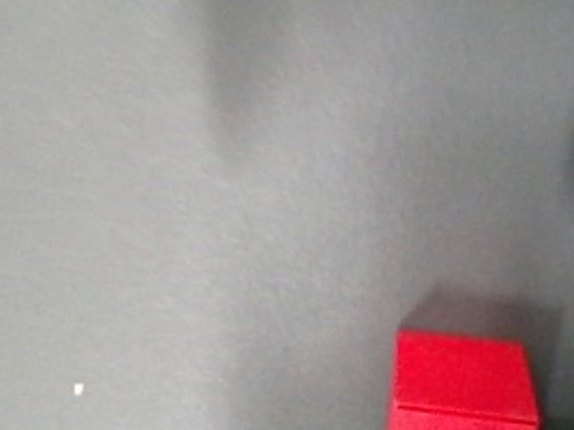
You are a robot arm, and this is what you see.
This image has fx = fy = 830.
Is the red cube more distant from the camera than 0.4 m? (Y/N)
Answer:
N
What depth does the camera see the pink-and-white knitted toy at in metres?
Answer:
I can't spot any pink-and-white knitted toy.
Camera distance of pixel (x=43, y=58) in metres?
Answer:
0.213 m, roughly.
